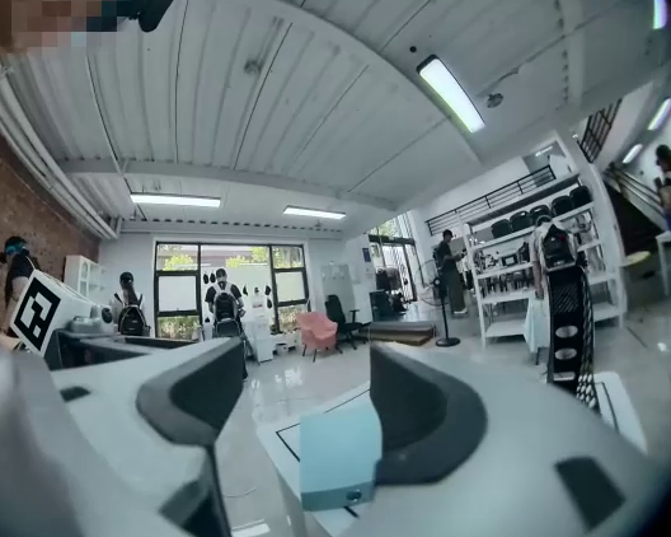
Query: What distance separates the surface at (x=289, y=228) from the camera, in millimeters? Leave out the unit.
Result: 4512
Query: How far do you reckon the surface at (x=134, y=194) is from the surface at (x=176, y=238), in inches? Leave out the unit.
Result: 75.1
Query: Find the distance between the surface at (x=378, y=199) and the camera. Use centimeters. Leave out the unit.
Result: 379.8
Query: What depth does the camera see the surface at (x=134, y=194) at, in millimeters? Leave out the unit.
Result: 1420
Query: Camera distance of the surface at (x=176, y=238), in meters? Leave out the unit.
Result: 3.086
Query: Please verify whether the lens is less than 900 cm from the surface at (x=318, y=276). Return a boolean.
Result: True
